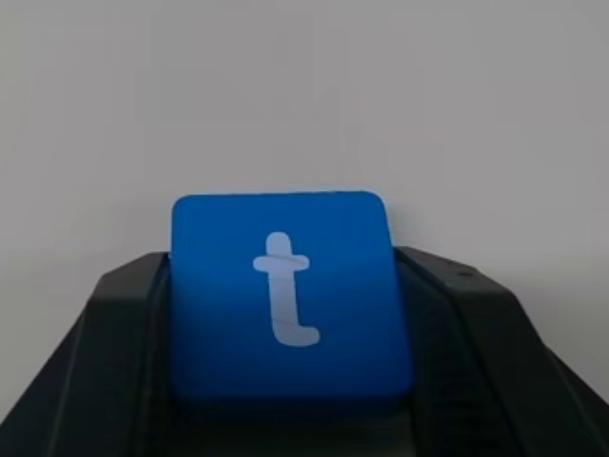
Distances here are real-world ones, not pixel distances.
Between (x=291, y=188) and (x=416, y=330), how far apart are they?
0.040 metres

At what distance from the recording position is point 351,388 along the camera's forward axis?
85 millimetres

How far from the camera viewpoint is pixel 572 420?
6.7cm

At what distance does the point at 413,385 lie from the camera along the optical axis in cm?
8.6

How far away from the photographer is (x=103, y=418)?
0.204ft

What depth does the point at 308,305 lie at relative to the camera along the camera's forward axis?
3.57 inches

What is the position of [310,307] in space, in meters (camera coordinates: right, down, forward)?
(0.001, 0.010, 0.090)

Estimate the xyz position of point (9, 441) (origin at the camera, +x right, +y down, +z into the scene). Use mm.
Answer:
(-27, 19, 61)

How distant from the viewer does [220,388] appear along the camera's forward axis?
0.277ft

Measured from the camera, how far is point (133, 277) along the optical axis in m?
0.083

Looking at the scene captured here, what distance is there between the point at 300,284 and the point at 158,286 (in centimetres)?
1.9

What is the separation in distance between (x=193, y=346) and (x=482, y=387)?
0.035 meters

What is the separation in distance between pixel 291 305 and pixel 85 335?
30mm

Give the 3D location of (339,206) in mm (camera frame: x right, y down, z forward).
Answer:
(4, -3, 98)

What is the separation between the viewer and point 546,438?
2.59 inches

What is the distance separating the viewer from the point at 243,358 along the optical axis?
0.086 metres

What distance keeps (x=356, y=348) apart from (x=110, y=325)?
32 mm
